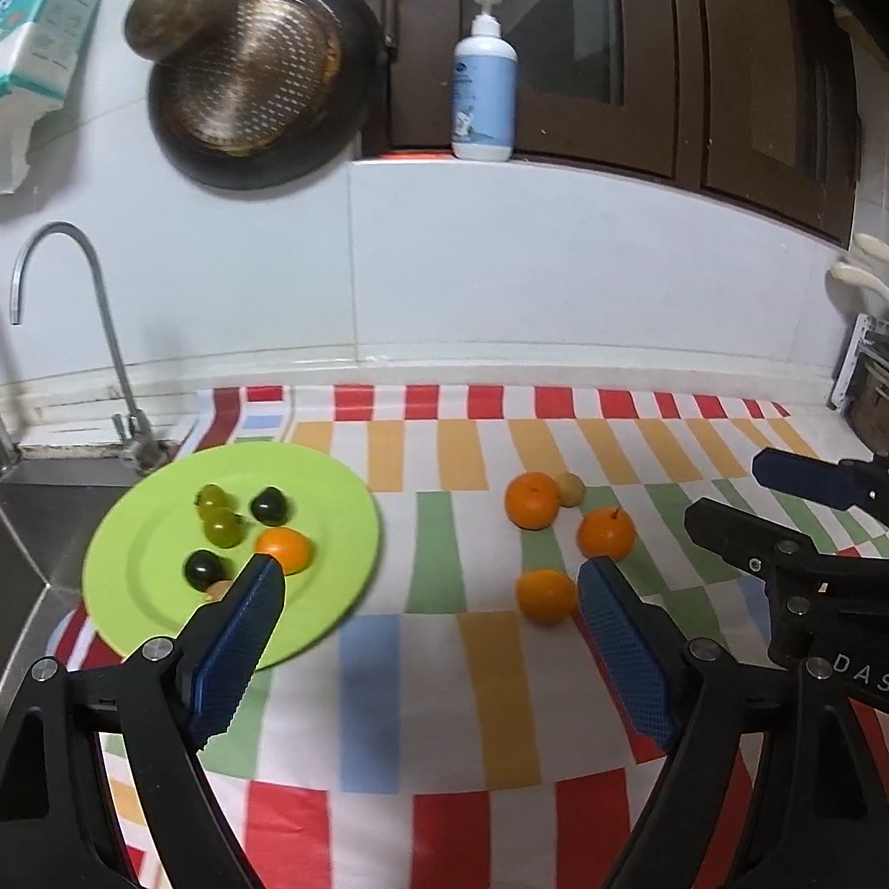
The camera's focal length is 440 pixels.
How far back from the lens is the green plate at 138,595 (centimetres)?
It's about 23.4 cm away.
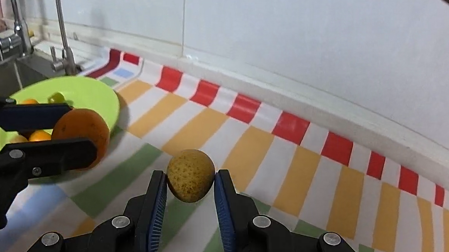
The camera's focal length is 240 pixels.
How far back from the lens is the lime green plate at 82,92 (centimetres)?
It's about 34.8 cm away.
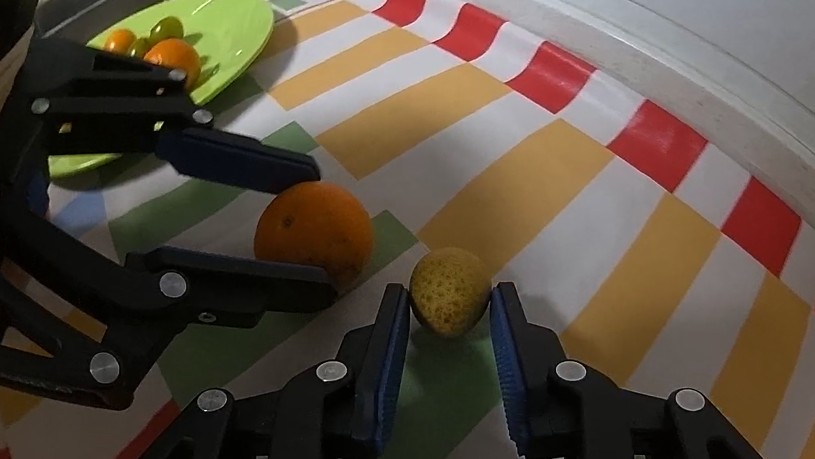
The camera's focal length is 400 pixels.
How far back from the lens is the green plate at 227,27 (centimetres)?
It's about 25.1 cm away.
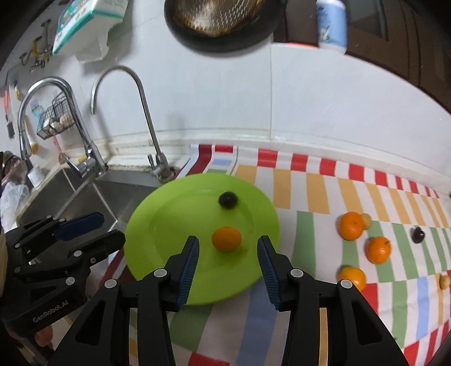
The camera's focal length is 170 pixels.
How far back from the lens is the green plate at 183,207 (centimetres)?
It's about 27.1 cm away.
